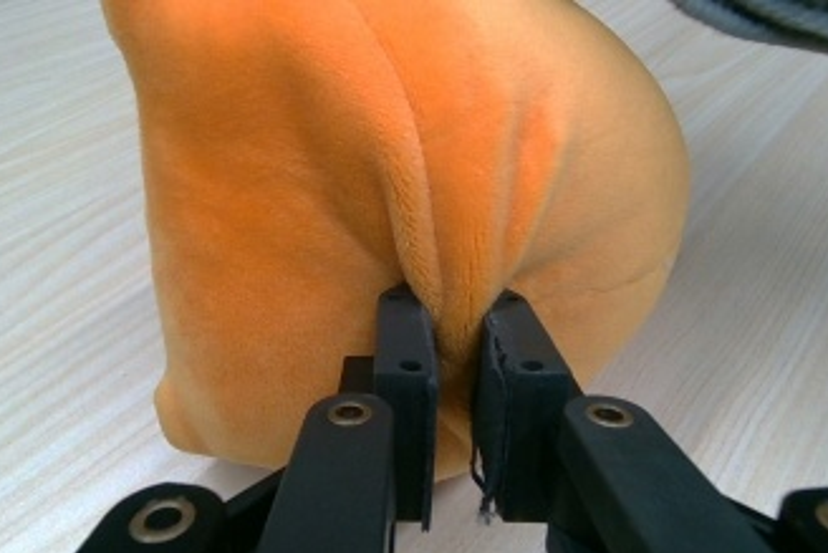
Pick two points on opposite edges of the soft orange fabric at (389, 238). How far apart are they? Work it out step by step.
True span ≈ 11.1 cm
Endpoints: (152, 238), (677, 238)
Span in pixels = 677 - 152 = 525 px
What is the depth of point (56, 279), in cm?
19.6
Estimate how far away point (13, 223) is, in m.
0.213
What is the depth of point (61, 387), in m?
0.168
